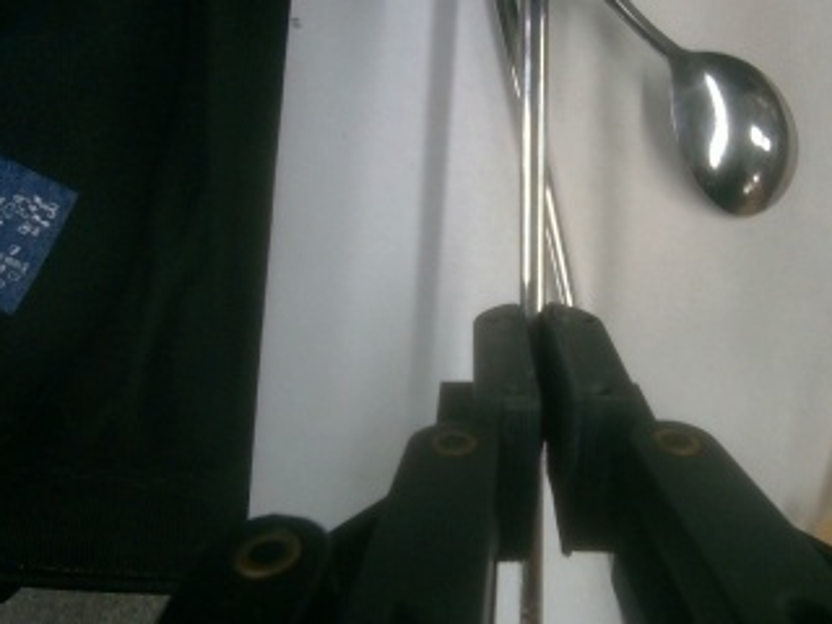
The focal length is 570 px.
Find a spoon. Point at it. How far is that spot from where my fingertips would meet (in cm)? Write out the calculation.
Where the fingertips would meet: at (527, 355), depth ≈ 11.2 cm
Spoon: at (729, 110), depth ≈ 16.2 cm
Forward = object depth - fingertip depth = 16.2 - 11.2 = 5.0 cm
Right of the fingertips ≈ 6.2 cm
Down from the fingertips ≈ -6.7 cm
Total distance = √(forward² + right² + down²) = √(5.0² + 6.2² + (-6.7)²) = 10.4 cm
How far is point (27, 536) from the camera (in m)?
0.279
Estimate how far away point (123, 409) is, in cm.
24.3
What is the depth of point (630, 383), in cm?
8.0
